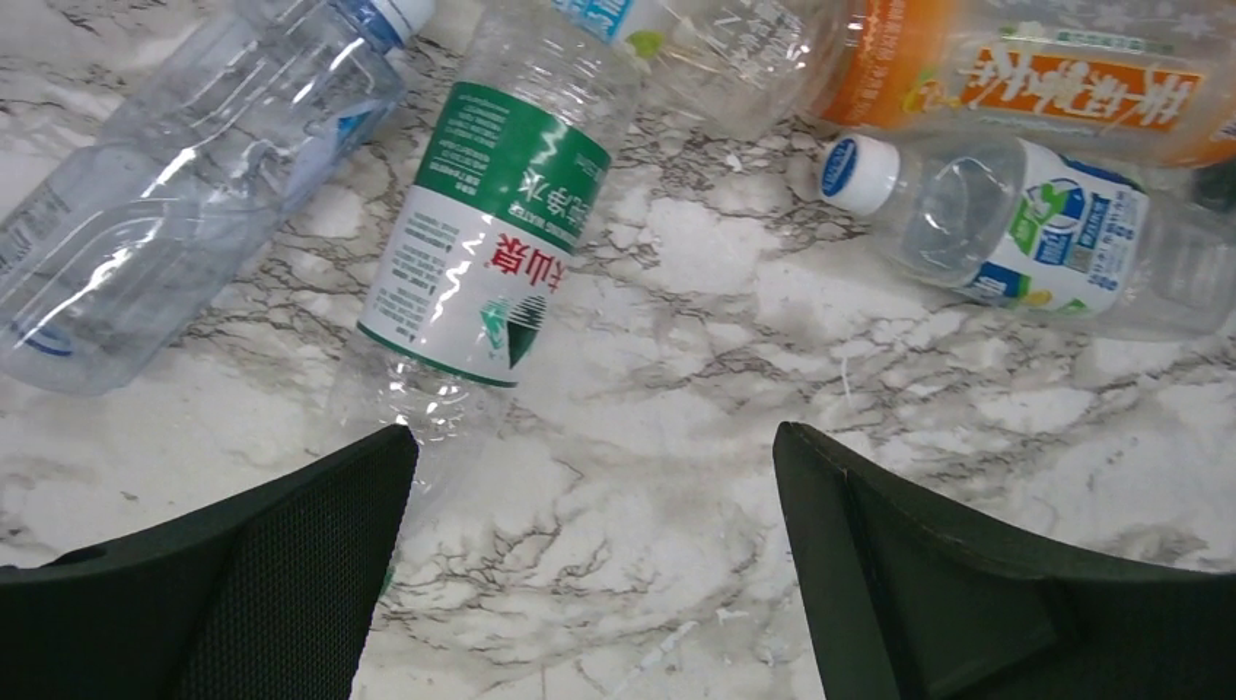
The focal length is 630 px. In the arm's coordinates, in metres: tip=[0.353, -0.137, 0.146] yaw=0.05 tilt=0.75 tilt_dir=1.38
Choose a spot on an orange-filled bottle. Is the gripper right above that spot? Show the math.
Orange-filled bottle: at (1101, 76)
Spot straight below the gripper: (537, 356)
Error right in the image ≈ 0.203 m
Error up in the image ≈ 0.110 m
Image right, in the arm's axes = (cos(yaw), sin(yaw)) = (cos(0.05), sin(0.05)) = (0.999, 0.050)
Image up, in the arm's axes = (-sin(yaw), cos(yaw)) = (-0.050, 0.999)
Move = error right · image right + error up · image up = 0.203 · (0.999, 0.050) + 0.110 · (-0.050, 0.999) = (0.197, 0.120) m
Target = tip + move = (0.353, -0.137) + (0.197, 0.120) = (0.550, -0.017) m
Distance to move = √(0.197² + 0.120²) = 0.231 m
Lined up (within 0.02 m)? 0.231 ≥ 0.02, so no
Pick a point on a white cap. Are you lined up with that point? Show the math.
White cap: at (860, 174)
Spot straight below the gripper: (537, 356)
Error right in the image ≈ 0.126 m
Error up in the image ≈ 0.077 m
Image right, in the arm's axes = (cos(yaw), sin(yaw)) = (cos(0.05), sin(0.05)) = (0.999, 0.050)
Image up, in the arm's axes = (-sin(yaw), cos(yaw)) = (-0.050, 0.999)
Move = error right · image right + error up · image up = 0.126 · (0.999, 0.050) + 0.077 · (-0.050, 0.999) = (0.122, 0.083) m
Target = tip + move = (0.353, -0.137) + (0.122, 0.083) = (0.475, -0.054) m
Distance to move = √(0.122² + 0.083²) = 0.148 m
Lined up (within 0.02 m)? 0.148 ≥ 0.02, so no
